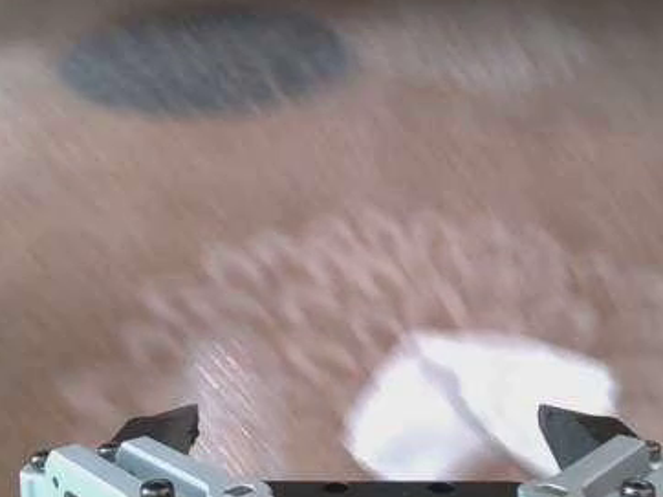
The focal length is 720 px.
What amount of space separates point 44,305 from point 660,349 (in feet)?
1.367

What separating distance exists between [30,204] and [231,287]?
0.215 meters

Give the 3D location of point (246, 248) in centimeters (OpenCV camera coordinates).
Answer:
(-6.6, 0.0, 55.6)

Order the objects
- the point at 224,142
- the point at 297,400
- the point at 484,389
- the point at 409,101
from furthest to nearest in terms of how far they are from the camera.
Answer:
the point at 409,101 > the point at 224,142 > the point at 297,400 > the point at 484,389

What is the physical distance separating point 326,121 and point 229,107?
0.361 feet

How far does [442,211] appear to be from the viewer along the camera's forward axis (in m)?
0.598

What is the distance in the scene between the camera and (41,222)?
586 mm

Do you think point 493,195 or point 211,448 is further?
point 493,195

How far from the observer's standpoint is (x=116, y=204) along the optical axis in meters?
0.607

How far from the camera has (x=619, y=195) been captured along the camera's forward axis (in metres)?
0.619

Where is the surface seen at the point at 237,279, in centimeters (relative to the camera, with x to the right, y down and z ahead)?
(-6.9, 2.3, 52.3)

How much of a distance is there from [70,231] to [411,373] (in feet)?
1.061

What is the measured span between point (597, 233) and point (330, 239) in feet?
0.703

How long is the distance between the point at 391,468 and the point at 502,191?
12.57 inches

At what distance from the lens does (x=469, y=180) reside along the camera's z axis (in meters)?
0.638

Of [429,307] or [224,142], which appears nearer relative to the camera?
[429,307]

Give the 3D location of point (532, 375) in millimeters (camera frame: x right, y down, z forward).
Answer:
(110, 69, 392)

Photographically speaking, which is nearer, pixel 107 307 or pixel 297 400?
pixel 297 400

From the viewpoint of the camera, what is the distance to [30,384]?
439mm

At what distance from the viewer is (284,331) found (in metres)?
0.477

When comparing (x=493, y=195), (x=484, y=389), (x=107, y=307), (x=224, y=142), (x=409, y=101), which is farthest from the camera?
(x=409, y=101)

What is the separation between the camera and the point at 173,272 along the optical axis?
1.744 feet

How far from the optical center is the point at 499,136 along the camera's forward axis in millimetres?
709
